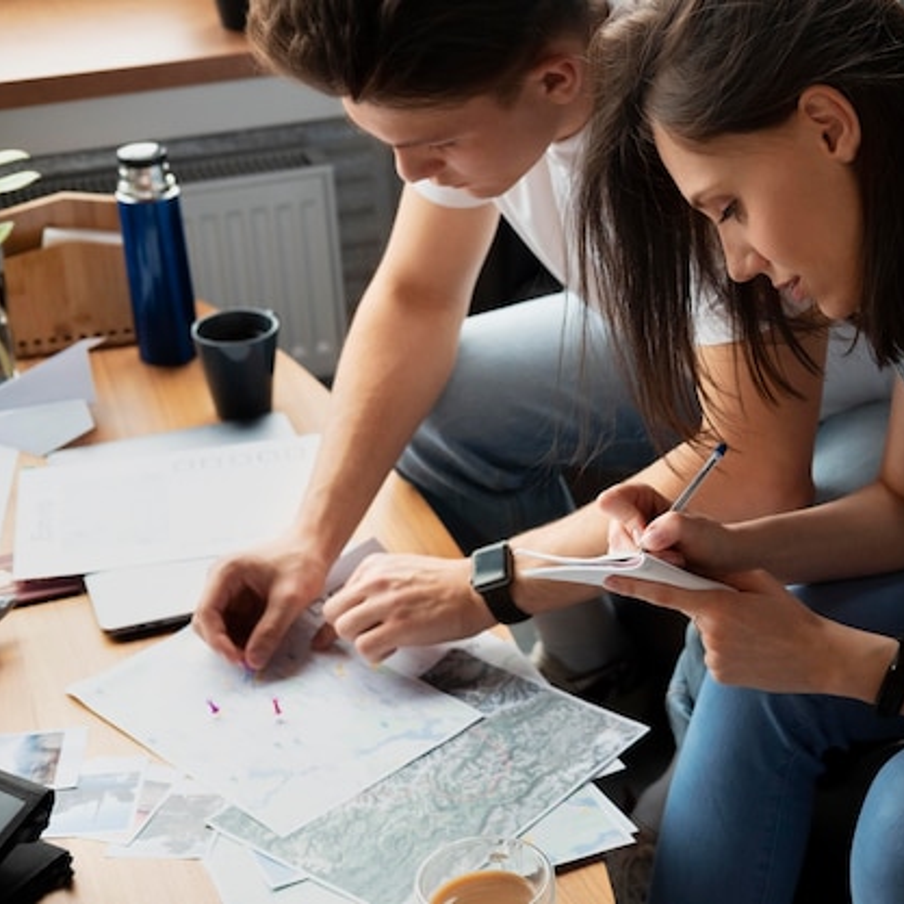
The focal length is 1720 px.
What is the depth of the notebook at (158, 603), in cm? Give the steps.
Edges: (85, 588), (215, 564)
Physical span ~ 11.2 cm
Apparent span = sqrt((215 - 85)**2 + (588 - 564)**2) = 132 px
Depth = focal length * physical span / apparent span = 1720 * 11.2 / 132 = 145.9 cm
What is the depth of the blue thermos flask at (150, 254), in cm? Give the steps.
Edges: (140, 141), (171, 367)
Physical span ~ 23.8 cm
Apparent span = sqrt((171 - 140)**2 + (367 - 141)**2) = 228 px
Depth = focal length * physical span / apparent span = 1720 * 23.8 / 228 = 179.5 cm
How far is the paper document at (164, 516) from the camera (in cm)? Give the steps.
Edges: (14, 524), (303, 491)
Physical span ~ 26.9 cm
Apparent span = sqrt((303 - 14)**2 + (524 - 491)**2) = 291 px
Depth = focal length * physical span / apparent span = 1720 * 26.9 / 291 = 159.0 cm
